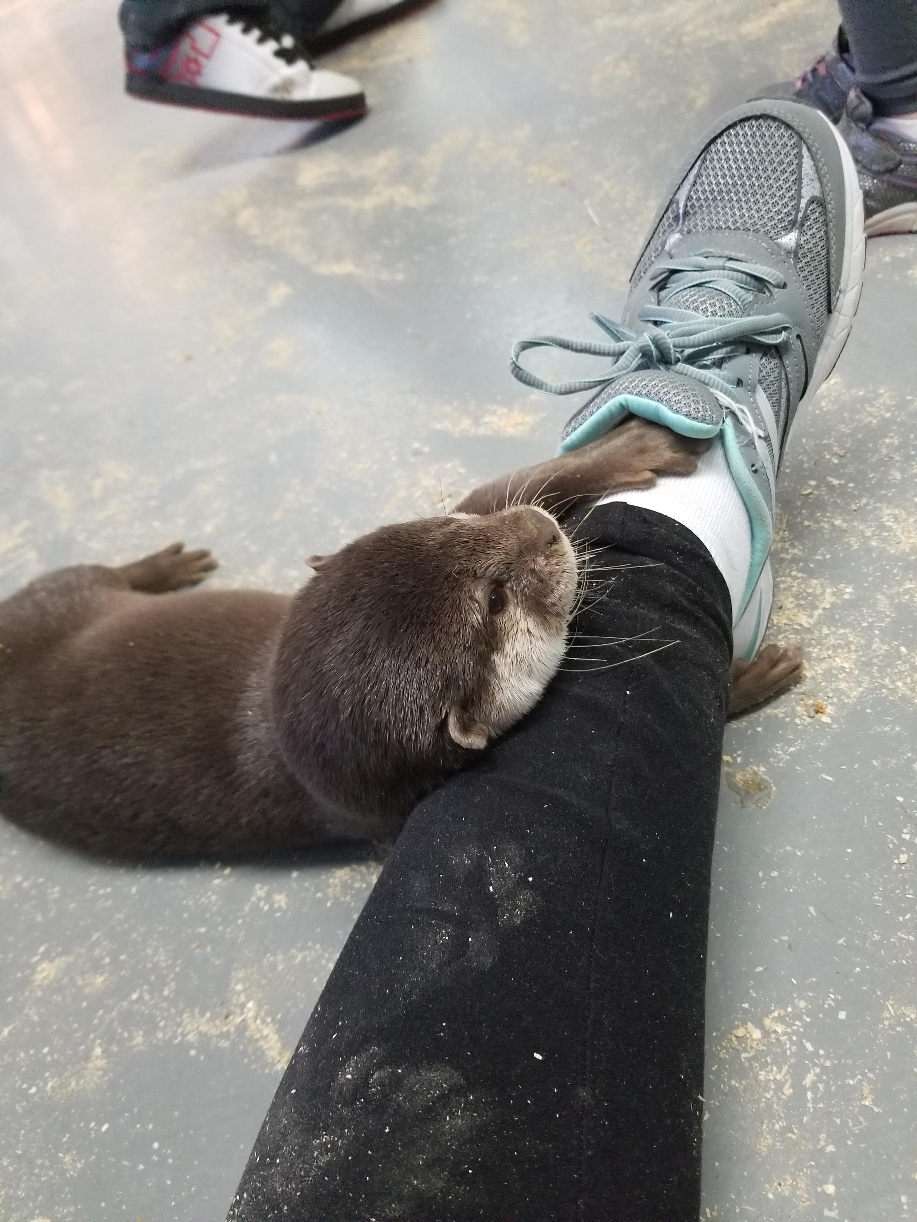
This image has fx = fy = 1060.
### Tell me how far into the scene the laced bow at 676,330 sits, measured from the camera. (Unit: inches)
19.9 in

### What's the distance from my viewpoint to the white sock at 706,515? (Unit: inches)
17.7 in

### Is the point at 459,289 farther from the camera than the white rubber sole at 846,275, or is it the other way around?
the point at 459,289

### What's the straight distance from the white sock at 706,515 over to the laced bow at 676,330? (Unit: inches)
4.3 in

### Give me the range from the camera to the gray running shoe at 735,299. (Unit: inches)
20.2 in

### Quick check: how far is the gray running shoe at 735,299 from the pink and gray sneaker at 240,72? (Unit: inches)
21.7 in

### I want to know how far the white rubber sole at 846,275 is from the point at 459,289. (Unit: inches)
10.6 in

